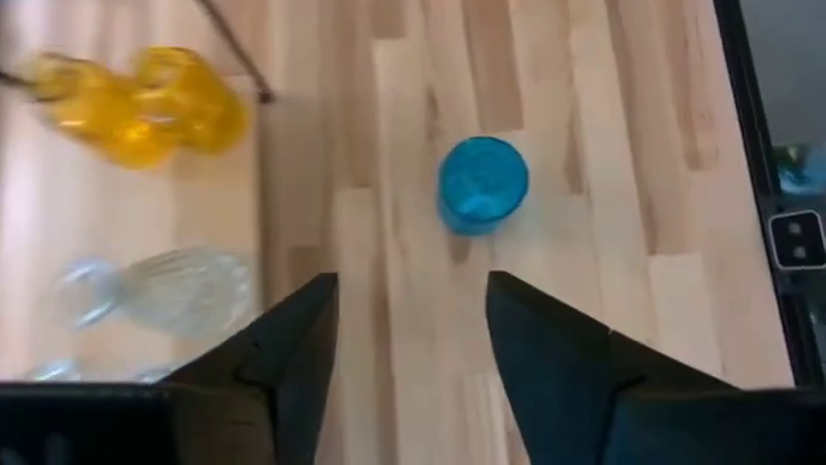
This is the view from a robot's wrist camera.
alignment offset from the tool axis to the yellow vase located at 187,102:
Left: 5.6 in; up: 0.8 in.
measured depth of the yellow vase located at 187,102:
12.3 in.
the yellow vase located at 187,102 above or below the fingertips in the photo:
Above.
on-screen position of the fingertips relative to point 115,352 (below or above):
Above.
